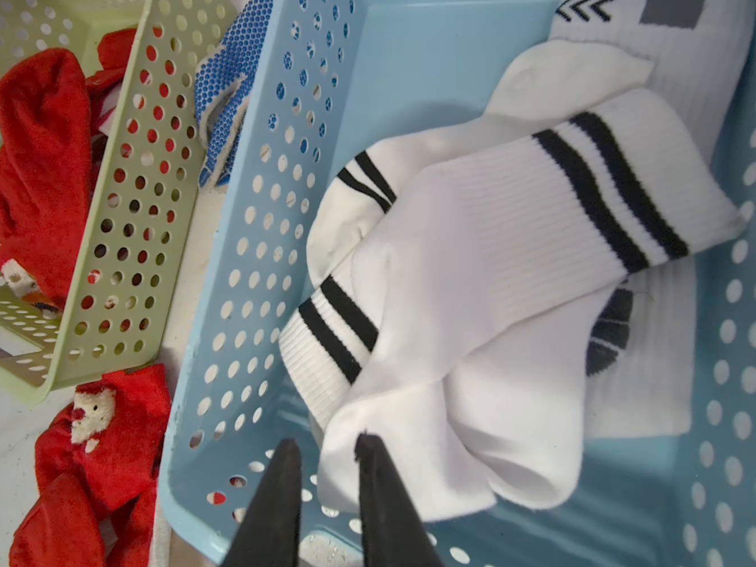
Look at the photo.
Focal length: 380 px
### How far ahead of the fingertips, in the direction they point, is the green basket seen at [47, 5]? No need to be exact.
It's 0.34 m.

### How far ahead of the fingertips, in the direction they point, is the white sock seen at [680, 21]? No need to be exact.
It's 0.13 m.

### Aligning with the white sock seen at [680, 21]. Lateral correction? Vertical correction? No need to be exact.
Adjust 0.16 m right and 0.09 m up.

### The blue basket seen at [740, 504] right of the gripper? (Y/N)
Y

### Estimate the sideways and vertical offset of the green basket seen at [47, 5] from the gripper's line of sight. No need to be exact.
0.26 m left and 0.11 m up.

